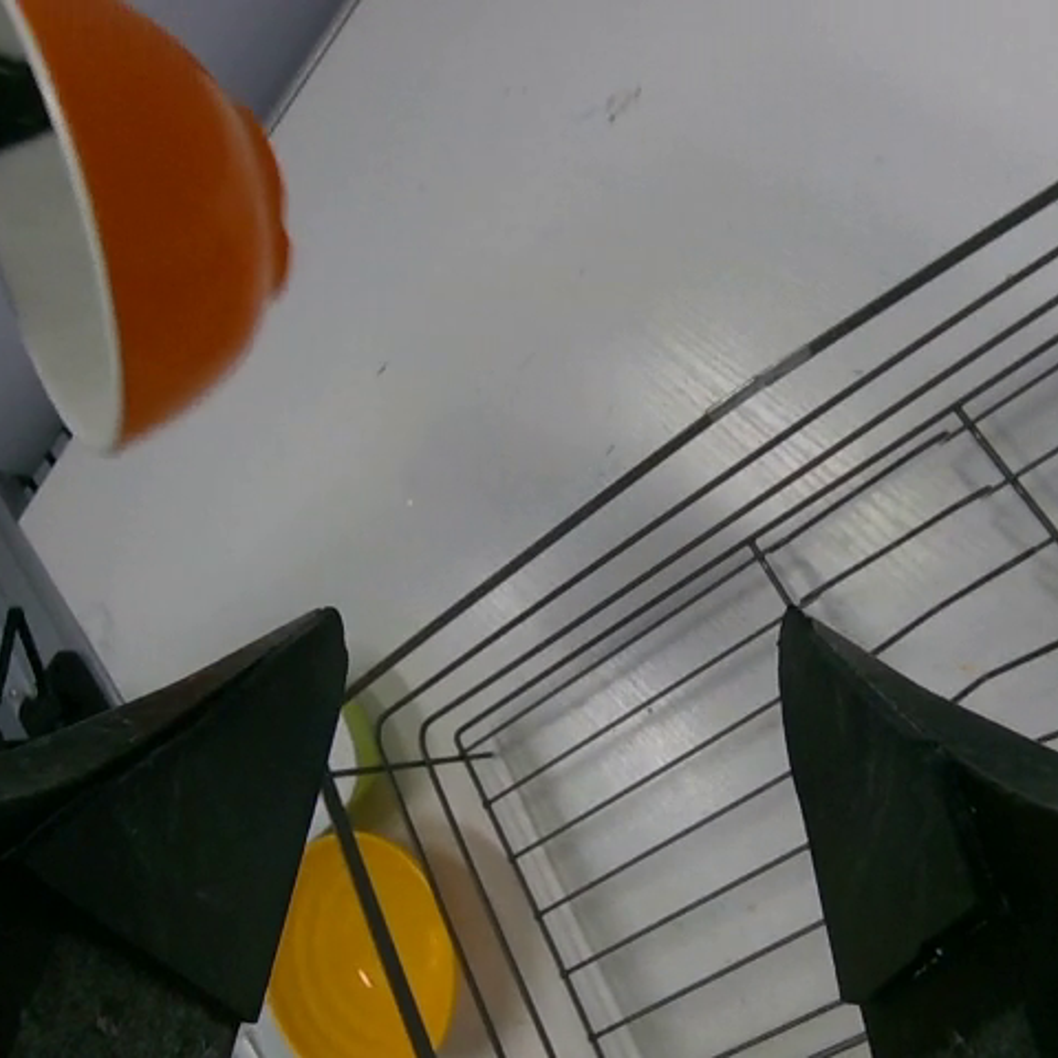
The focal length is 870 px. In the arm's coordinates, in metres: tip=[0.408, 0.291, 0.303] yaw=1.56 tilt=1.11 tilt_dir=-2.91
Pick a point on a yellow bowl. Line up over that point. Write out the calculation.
Yellow bowl: pixel (329, 992)
Going straight down, the gripper lands at: (849, 664)
Offset right in the image ≈ -0.280 m
Offset up in the image ≈ -0.179 m
Image right, in the arm's axes = (cos(yaw), sin(yaw)) = (cos(1.56), sin(1.56)) = (0.011, 1.000)
Image up, in the arm's axes = (-sin(yaw), cos(yaw)) = (-1.000, 0.011)
Move = offset right × image right + offset up × image up = -0.280 × (0.011, 1.000) + (-0.179) × (-1.000, 0.011) = (0.176, -0.282) m
Target = tip + move = (0.408, 0.291) + (0.176, -0.282) = (0.584, 0.009) m
Length of the move = √(0.176² + (-0.282)²) = 0.332 m
Lined up before the move (within 0.02 m)? 0.332 ≥ 0.02, so no
